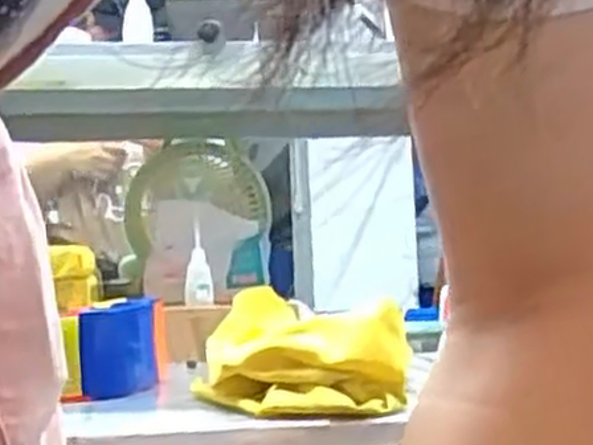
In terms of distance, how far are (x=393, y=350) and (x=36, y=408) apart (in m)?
0.283

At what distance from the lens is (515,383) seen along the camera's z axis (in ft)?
0.852

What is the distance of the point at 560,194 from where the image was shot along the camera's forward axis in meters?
0.262

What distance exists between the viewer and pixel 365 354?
2.059 feet

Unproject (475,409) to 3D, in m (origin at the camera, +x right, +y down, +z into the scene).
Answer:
(0.048, 0.050, 0.263)

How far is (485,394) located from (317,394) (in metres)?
0.367

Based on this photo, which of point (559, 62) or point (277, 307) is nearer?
point (559, 62)

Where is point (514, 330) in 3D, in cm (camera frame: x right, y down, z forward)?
(5.9, 2.9, 26.7)

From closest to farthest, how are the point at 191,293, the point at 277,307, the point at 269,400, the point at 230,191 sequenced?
the point at 269,400 → the point at 277,307 → the point at 191,293 → the point at 230,191

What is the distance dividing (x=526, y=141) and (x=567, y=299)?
0.045 m

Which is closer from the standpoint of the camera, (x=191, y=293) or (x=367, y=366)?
(x=367, y=366)

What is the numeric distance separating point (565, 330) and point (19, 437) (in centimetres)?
24.0

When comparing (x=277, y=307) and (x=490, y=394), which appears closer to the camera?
(x=490, y=394)

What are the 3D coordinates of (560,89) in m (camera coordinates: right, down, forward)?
(0.068, -0.034, 0.251)

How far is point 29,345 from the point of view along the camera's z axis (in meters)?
0.407

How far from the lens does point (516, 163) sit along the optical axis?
26.5 cm

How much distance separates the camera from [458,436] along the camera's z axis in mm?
262

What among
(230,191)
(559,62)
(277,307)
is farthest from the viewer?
(230,191)

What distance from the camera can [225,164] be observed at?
3.916 feet

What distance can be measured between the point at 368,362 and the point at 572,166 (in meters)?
0.384

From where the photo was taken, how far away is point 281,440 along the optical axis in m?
0.585

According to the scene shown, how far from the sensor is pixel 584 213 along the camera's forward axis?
0.854 feet

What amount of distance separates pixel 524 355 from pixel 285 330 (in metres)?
0.408
